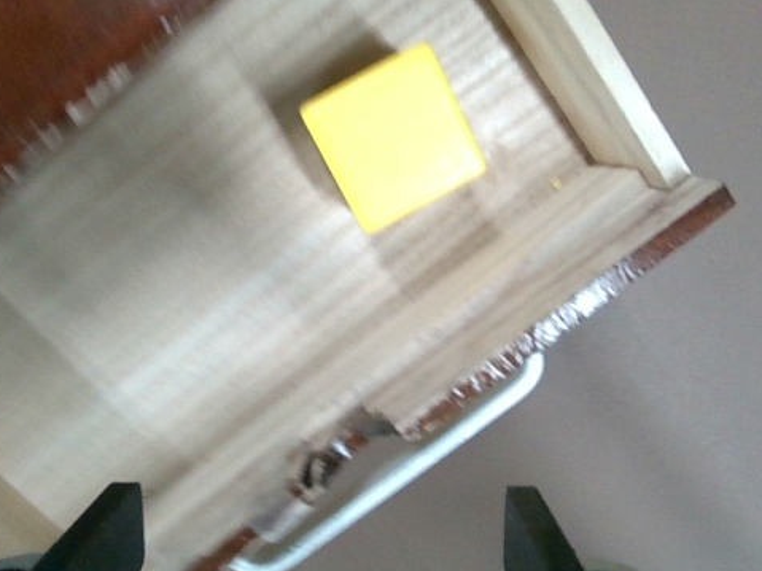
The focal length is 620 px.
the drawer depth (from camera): 10.6 inches
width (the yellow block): 1.9 inches
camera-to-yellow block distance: 8.3 inches
